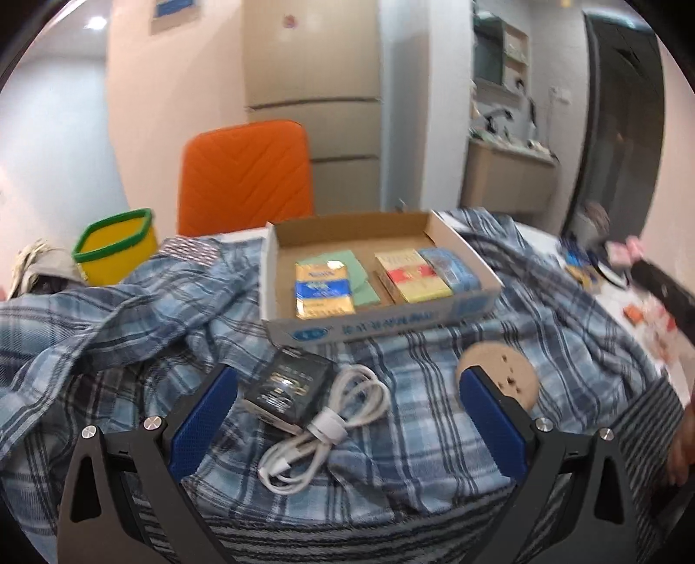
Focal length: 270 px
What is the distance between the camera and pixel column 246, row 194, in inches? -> Approx. 22.9in.
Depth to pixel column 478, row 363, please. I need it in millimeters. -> Approx. 199mm.
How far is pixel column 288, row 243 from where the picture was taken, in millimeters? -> Approx. 361mm.
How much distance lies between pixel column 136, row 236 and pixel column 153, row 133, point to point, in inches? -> Approx. 53.5in.
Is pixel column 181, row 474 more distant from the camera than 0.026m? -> Yes.
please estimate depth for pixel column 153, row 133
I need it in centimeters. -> Approx. 100.5cm.
